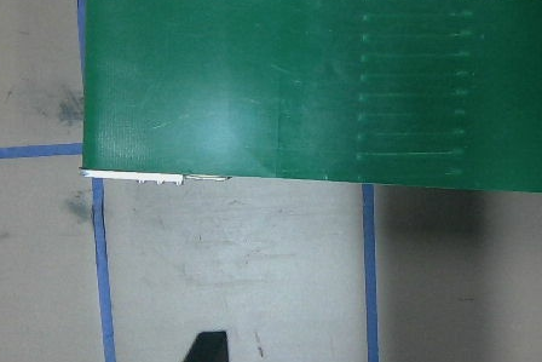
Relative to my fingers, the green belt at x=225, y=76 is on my left.
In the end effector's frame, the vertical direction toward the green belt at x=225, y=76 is up.
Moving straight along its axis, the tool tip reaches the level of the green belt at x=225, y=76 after 10.8 in.
